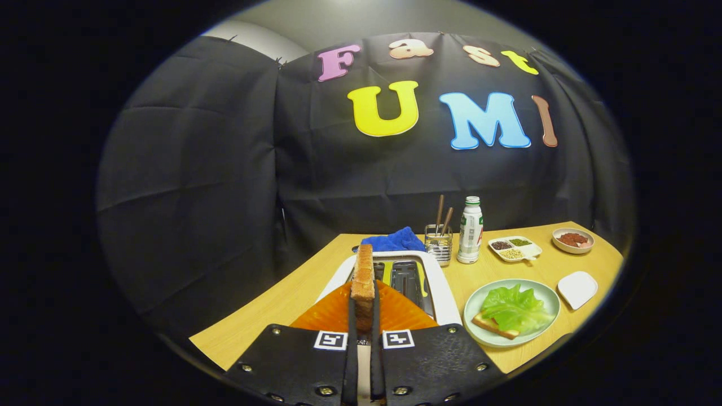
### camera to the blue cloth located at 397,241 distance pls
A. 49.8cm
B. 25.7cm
A. 49.8cm

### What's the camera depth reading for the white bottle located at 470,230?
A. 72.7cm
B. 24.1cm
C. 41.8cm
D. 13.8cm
C. 41.8cm

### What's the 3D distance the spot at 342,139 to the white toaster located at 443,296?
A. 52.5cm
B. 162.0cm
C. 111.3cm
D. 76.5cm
D. 76.5cm

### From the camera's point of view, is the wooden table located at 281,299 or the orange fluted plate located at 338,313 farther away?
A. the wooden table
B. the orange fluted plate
A. the wooden table

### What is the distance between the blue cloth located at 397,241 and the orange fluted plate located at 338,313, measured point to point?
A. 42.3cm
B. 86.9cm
A. 42.3cm

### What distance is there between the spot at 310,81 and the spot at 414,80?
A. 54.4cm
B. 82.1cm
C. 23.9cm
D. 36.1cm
A. 54.4cm

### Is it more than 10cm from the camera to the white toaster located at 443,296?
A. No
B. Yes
B. Yes

